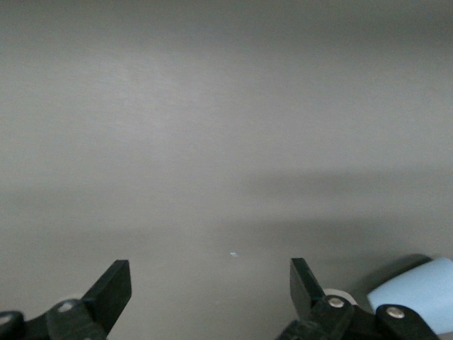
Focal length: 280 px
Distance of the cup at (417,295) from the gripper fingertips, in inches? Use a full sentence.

The gap between the jaw tips and the cup at (417,295) is about 12 in.

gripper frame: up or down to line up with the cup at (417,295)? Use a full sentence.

In gripper coordinates, the vertical direction toward the cup at (417,295) is down.

